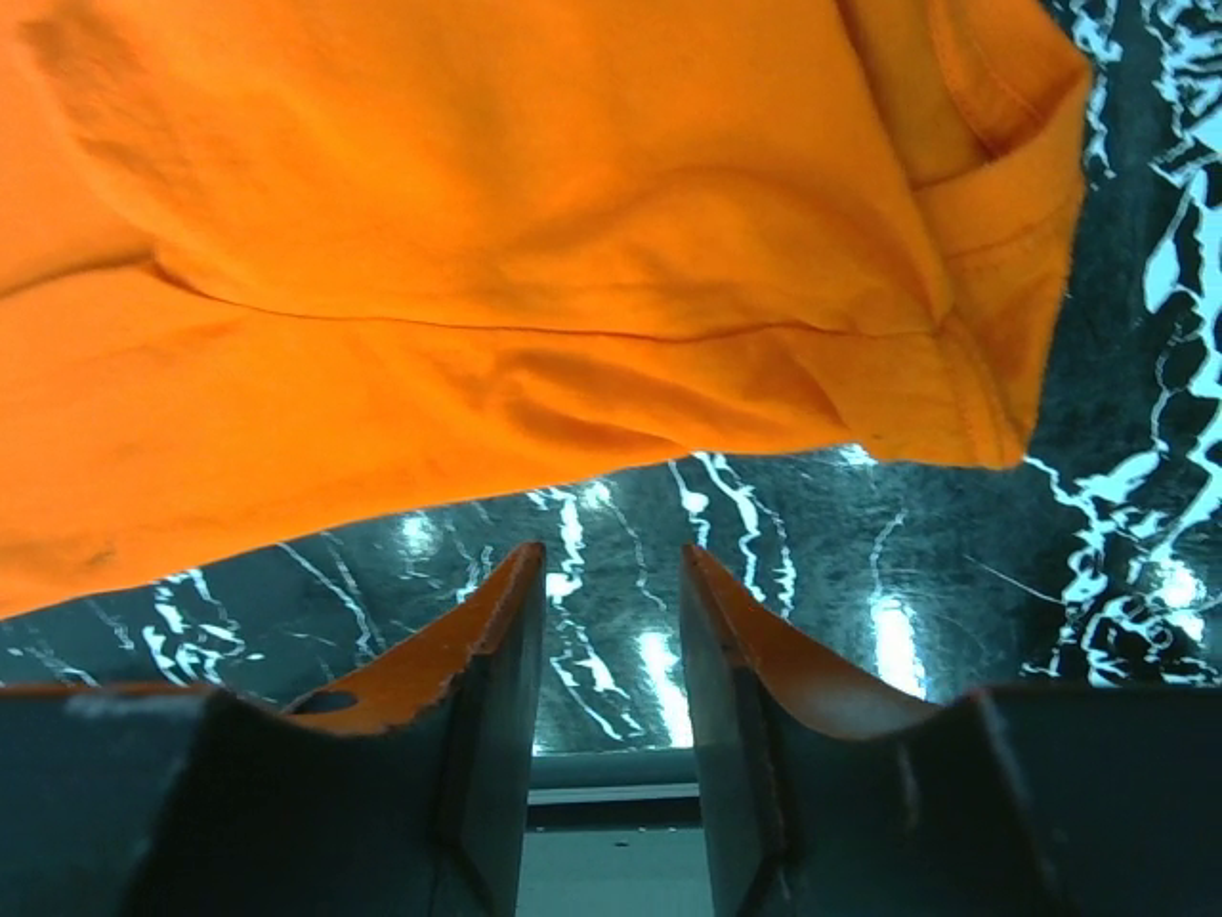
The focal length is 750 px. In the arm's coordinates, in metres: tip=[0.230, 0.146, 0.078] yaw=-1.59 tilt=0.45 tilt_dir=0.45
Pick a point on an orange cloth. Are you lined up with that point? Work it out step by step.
Orange cloth: at (346, 258)
Spot straight below the gripper: (656, 445)
Offset right in the picture: about -0.082 m
Offset up in the picture: about 0.045 m
Picture right, in the arm's axes = (cos(yaw), sin(yaw)) = (cos(-1.59), sin(-1.59)) = (-0.019, -1.000)
Picture up, in the arm's axes = (-sin(yaw), cos(yaw)) = (1.000, -0.019)
Move = offset right * picture right + offset up * picture up = -0.082 * (-0.019, -1.000) + 0.045 * (1.000, -0.019) = (0.047, 0.081) m
Goal = tip + move = (0.230, 0.146) + (0.047, 0.081) = (0.277, 0.227) m
Length of the move = sqrt(0.047^2 + 0.081^2) = 0.094 m
Lined up (within 0.02 m)? 0.094 >= 0.02, so no
